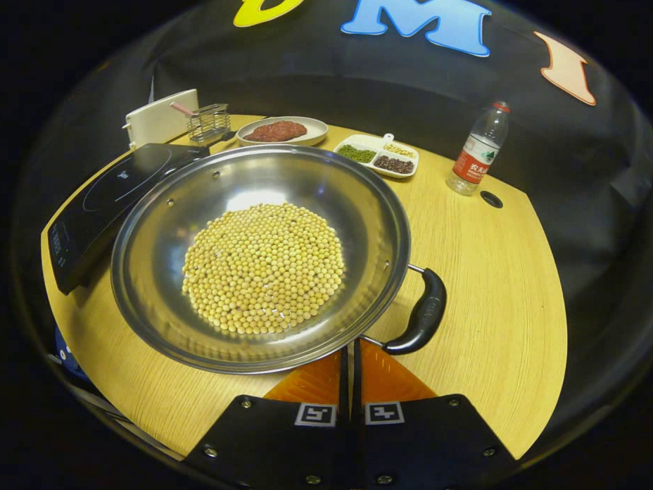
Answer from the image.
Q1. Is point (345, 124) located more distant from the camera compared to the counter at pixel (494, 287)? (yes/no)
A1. yes

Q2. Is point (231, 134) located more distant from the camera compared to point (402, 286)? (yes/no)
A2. yes

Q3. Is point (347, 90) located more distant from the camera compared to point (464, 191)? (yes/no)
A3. yes

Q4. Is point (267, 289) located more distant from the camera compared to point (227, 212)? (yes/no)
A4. no

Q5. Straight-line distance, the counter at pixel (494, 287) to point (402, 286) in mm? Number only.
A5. 137

